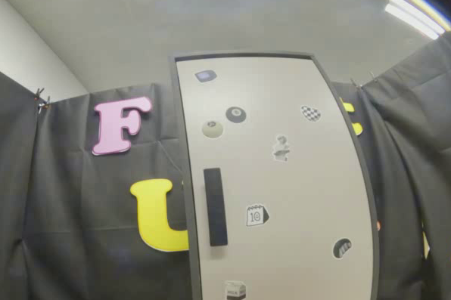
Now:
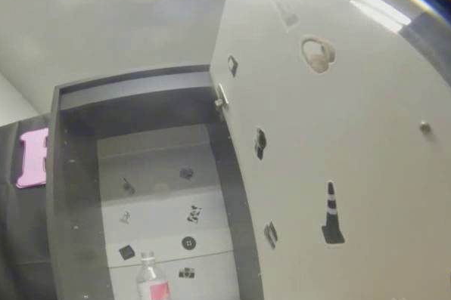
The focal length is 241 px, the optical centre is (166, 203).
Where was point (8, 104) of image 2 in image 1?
[66, 84]
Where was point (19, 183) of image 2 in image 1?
[95, 150]
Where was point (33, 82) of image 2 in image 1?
[91, 64]
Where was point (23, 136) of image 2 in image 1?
[98, 107]
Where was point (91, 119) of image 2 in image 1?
hidden
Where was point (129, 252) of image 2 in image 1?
hidden
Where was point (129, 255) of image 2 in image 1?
hidden
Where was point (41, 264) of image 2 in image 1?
[119, 231]
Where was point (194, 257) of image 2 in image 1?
hidden
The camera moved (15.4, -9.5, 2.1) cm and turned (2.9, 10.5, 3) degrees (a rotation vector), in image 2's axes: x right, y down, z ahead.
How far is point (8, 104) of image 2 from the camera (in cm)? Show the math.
Same point in image 1: (66, 84)
Lens distortion: too large to triangulate
Depth by eye ≈ 203.7 cm
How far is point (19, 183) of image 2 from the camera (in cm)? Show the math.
Same point in image 1: (95, 150)
Lens distortion: too large to triangulate
Depth by eye ≈ 97.4 cm
